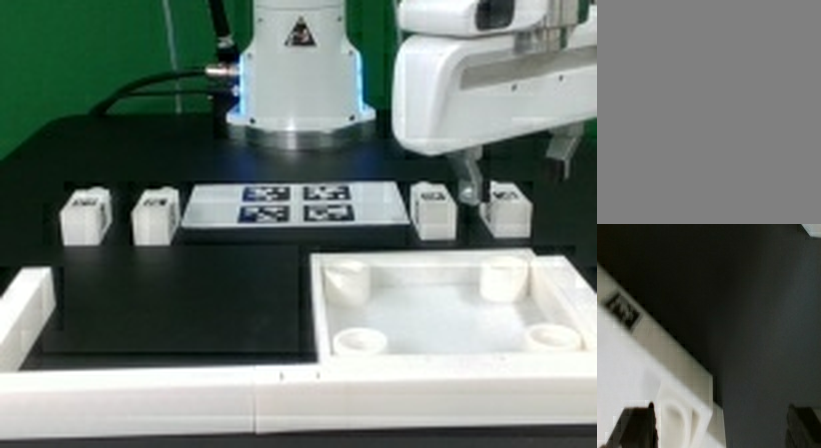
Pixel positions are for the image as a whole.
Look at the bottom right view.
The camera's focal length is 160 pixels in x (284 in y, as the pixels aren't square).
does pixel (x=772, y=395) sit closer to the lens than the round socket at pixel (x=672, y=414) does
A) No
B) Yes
A
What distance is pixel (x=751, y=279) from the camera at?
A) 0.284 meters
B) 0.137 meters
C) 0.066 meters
B
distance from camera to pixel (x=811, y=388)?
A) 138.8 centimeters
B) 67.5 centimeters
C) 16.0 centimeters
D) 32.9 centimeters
C
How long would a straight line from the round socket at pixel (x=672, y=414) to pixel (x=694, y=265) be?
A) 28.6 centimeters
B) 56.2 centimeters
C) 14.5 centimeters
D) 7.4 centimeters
D
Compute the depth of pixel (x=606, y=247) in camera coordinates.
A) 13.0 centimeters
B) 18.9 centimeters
A
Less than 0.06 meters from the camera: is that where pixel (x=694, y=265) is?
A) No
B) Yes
A
